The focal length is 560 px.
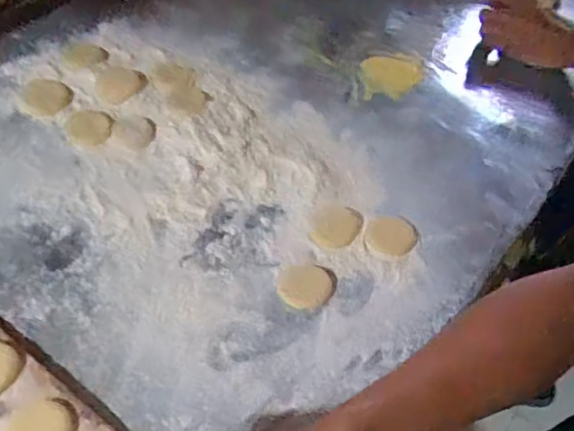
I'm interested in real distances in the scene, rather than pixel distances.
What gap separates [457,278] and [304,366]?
0.556 feet

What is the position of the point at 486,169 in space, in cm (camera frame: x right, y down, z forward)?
(22.0, -5.1, 60.5)

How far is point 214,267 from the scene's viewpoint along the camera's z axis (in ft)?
1.775

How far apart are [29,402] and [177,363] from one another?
112mm

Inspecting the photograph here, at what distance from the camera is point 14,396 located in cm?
45.2

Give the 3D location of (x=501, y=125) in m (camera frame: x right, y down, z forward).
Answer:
(0.251, -0.105, 0.640)

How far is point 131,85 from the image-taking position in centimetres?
67.8

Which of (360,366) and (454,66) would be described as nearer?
(360,366)

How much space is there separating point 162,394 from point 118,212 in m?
0.197

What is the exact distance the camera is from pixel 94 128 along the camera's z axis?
63.6cm

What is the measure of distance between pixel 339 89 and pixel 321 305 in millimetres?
294

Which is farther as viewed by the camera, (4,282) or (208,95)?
(208,95)

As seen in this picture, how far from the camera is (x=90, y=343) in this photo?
0.495m

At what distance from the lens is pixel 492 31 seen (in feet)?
2.361

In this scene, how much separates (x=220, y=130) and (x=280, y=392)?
11.77 inches

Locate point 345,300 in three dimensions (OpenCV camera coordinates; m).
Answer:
(0.055, 0.078, 0.509)

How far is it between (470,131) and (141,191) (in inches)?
14.55

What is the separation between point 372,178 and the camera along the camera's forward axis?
59.6 cm

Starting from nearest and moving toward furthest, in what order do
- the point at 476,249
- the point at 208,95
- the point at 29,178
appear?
1. the point at 476,249
2. the point at 29,178
3. the point at 208,95

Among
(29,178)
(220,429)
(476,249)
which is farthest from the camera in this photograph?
(29,178)

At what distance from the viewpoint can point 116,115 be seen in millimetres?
647

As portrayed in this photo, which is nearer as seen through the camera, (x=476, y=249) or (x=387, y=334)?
(x=387, y=334)

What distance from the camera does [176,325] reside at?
504 mm
